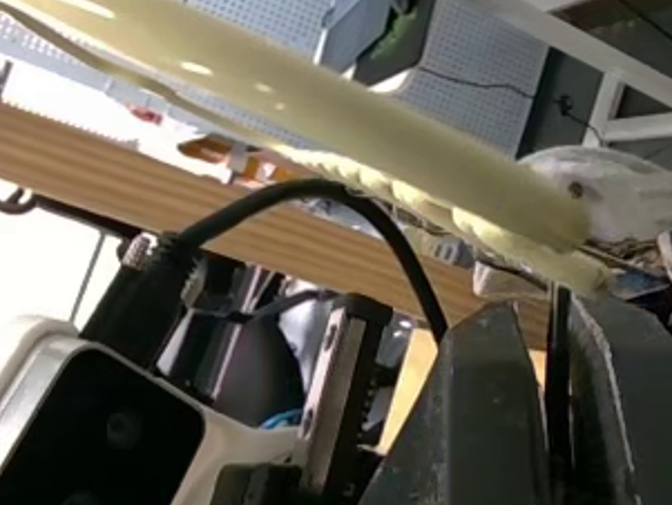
The distance between the lens and point x=88, y=396 is 18 centimeters.
Between point x=336, y=494 and point x=498, y=318, the more distant from the lens is point x=336, y=494.
Of point x=487, y=197 and point x=617, y=418, the lower depth value goes to point x=617, y=418.
The distance between the lens and point x=181, y=396 is 19 centimeters.
As the crow flies, point x=617, y=418 to point x=498, y=318 is 2 centimeters.
